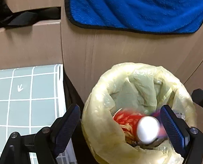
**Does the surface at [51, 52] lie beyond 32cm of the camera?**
no

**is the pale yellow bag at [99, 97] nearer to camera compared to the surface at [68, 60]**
yes

